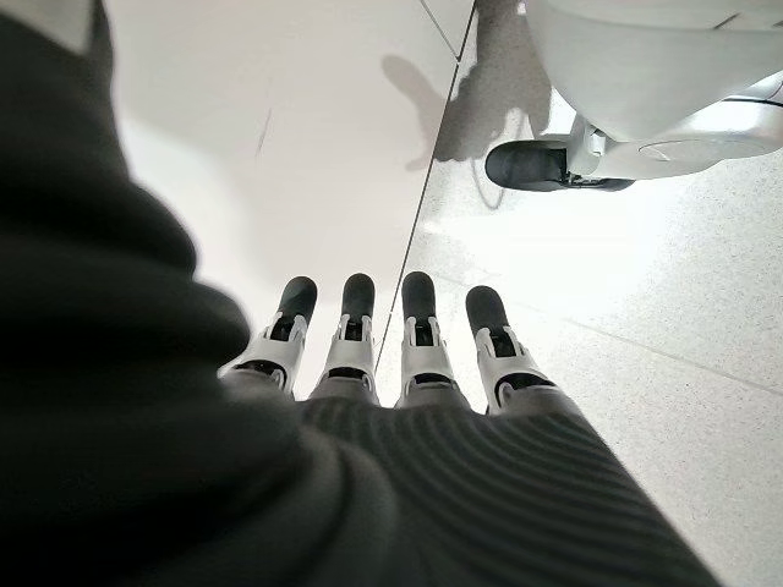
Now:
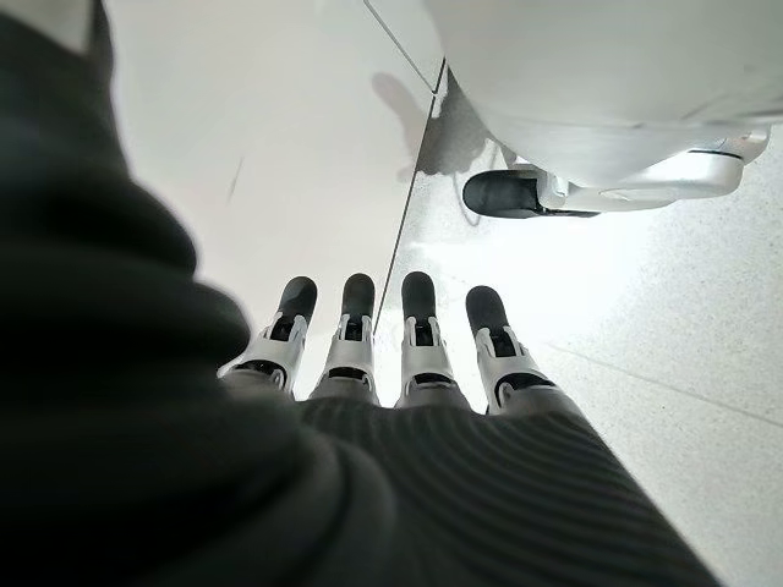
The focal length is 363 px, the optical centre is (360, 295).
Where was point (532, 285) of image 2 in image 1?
[555, 260]
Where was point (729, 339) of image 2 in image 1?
[759, 315]
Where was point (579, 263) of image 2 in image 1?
[605, 237]
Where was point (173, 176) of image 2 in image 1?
[201, 139]
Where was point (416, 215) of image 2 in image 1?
[437, 190]
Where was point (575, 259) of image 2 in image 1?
[601, 233]
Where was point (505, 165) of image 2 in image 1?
[532, 135]
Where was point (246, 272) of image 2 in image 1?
[270, 239]
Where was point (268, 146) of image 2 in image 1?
[292, 110]
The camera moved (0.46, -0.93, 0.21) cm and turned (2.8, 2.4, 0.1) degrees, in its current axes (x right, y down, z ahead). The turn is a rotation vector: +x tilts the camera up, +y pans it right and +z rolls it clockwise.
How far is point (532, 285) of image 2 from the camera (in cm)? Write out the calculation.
In image 1: (555, 260)
Lens distortion: small
Corrected for the turn = (555, 260) rotated by (-2.8, -2.4, -0.1) degrees = (535, 278)
Disparity in y = 278 − 285 = -7 px, too small to triangulate
Estimated depth ≈ 52.1 cm
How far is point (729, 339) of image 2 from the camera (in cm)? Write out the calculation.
In image 1: (759, 315)
Lens distortion: too large to triangulate
Estimated depth ≈ 45.5 cm
